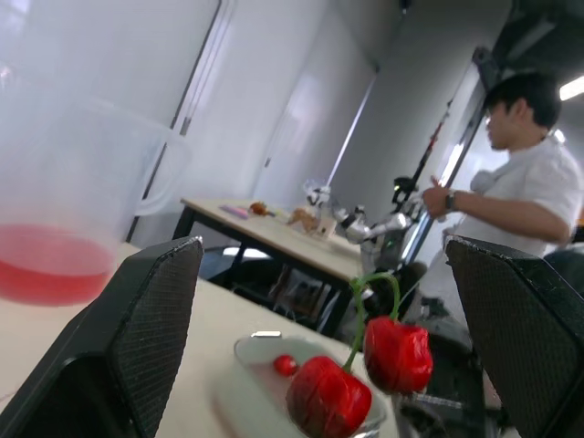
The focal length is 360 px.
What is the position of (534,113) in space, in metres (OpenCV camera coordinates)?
(0.759, -0.331, 1.113)

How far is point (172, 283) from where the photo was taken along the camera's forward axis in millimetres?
79

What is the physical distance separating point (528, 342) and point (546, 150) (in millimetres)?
1262

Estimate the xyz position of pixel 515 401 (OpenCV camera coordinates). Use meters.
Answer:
(0.045, 0.037, 0.072)

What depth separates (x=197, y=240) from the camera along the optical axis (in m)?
0.101

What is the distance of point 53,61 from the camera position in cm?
82.9

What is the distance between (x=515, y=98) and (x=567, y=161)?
0.839 feet

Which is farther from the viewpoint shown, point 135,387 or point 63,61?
point 63,61

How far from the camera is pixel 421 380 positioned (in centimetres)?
11.2

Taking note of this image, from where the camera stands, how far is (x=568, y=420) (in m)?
0.061

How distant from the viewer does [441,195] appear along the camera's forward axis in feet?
3.549

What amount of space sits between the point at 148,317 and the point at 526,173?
1.257 metres

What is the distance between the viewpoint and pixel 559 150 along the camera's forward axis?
1060mm

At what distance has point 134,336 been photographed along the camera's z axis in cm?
6.2

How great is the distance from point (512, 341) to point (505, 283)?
0.012m

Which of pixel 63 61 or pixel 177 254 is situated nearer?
pixel 177 254

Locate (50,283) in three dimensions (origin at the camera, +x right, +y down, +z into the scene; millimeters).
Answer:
(-295, 79, 434)

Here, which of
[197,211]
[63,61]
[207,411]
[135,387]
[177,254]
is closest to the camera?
[135,387]

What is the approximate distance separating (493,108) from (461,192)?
1.212 feet

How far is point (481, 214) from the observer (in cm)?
101.8

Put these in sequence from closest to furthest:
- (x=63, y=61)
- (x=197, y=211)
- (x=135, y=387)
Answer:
(x=135, y=387)
(x=63, y=61)
(x=197, y=211)

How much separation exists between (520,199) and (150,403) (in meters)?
1.225

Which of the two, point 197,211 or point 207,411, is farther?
point 197,211
